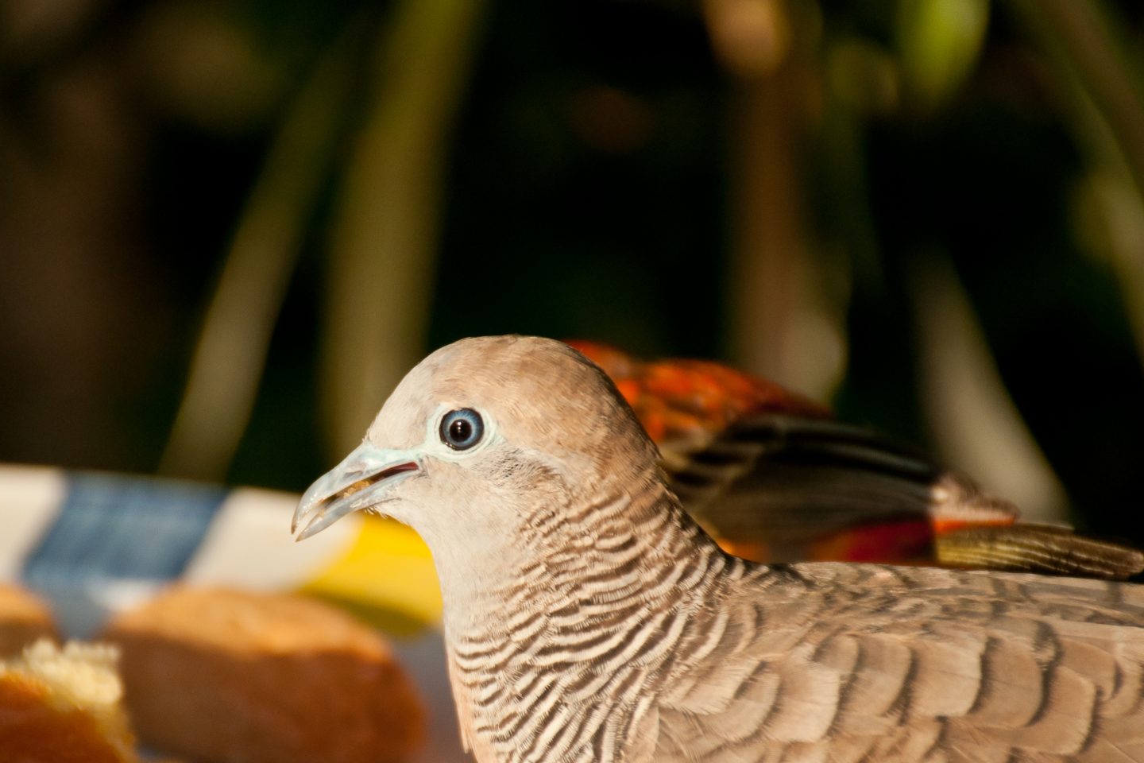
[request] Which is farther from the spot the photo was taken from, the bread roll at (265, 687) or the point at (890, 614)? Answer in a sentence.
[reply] Depth comparison of the bread roll at (265, 687) and the point at (890, 614): the farther is the bread roll at (265, 687).
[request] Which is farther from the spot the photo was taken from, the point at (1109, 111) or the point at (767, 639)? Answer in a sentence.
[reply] Depth comparison of the point at (1109, 111) and the point at (767, 639): the farther is the point at (1109, 111).
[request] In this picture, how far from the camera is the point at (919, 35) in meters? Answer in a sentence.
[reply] In camera coordinates, the point at (919, 35) has a depth of 0.412 m.
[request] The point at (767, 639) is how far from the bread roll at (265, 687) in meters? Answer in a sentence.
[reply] The bread roll at (265, 687) and the point at (767, 639) are 0.090 m apart.
